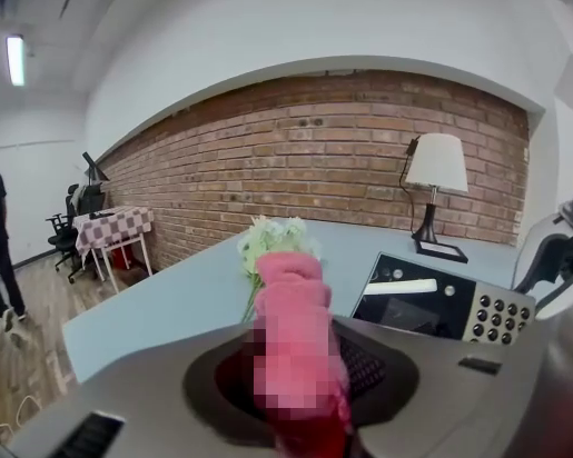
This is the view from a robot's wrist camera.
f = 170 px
estimated depth of point column 391, row 182 = 613 mm
nearer item, point column 280, row 91 vs point column 180, row 162 = Point column 280, row 91
range to point column 364, row 125 = 596 mm
range offset point column 189, row 140 behind point column 358, row 159 = 289 mm
viewer distance to point column 345, row 210 = 706 mm
distance point column 280, row 91 to point column 189, row 140 = 650 mm
point column 345, row 210 ↔ point column 358, row 159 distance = 224 mm
